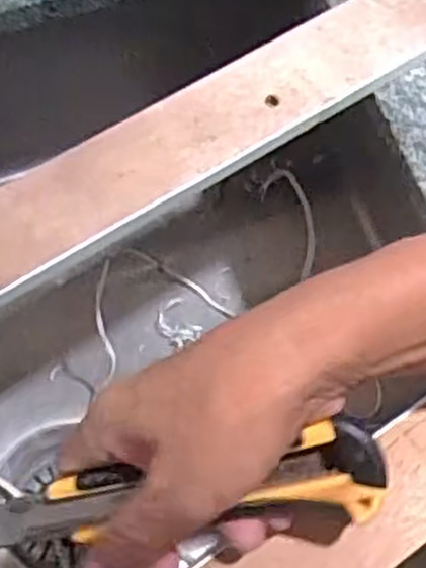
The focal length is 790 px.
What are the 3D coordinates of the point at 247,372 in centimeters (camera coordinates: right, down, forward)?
(1.3, 3.1, 28.2)

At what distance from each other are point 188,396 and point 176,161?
0.475 ft

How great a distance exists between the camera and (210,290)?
61.6 centimetres

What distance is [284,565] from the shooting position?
338mm

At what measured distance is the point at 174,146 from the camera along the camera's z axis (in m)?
0.397

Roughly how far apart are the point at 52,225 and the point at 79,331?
0.764ft

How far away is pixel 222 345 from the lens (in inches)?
11.65

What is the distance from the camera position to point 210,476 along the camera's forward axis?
28.1 centimetres

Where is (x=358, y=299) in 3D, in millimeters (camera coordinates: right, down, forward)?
(53, 5, 282)

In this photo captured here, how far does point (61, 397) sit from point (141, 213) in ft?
0.851

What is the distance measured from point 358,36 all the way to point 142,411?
0.235 metres

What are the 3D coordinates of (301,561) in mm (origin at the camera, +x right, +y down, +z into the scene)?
(38, 116, 338)

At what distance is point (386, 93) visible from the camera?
1.377ft

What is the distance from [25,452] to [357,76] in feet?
1.171

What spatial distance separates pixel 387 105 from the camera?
16.46 inches

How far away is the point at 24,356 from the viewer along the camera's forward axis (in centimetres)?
60.4

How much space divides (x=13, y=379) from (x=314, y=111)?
12.85 inches

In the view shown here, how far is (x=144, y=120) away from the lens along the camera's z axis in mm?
402

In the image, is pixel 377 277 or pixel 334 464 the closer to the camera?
pixel 377 277
